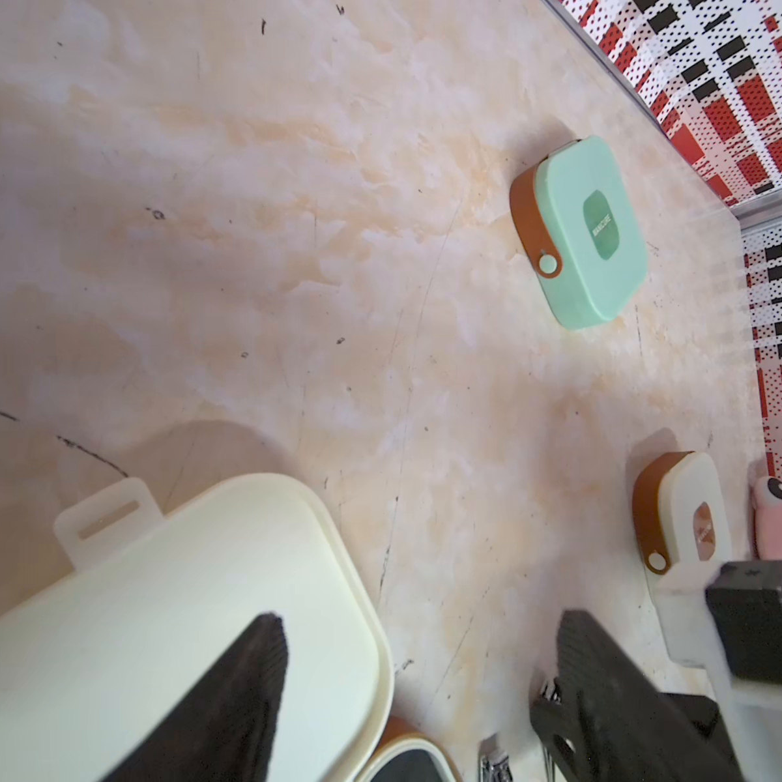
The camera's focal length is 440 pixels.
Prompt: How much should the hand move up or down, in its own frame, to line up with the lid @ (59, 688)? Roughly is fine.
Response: 3 centimetres down

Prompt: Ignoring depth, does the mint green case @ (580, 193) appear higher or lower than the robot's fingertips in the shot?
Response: higher

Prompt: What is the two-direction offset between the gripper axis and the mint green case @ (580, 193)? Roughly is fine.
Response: 10 centimetres to the right, 6 centimetres up

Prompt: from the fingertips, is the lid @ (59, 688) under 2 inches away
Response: no

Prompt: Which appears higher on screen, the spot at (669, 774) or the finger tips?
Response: the finger tips

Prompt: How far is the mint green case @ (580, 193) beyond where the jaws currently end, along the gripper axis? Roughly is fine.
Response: 24 centimetres

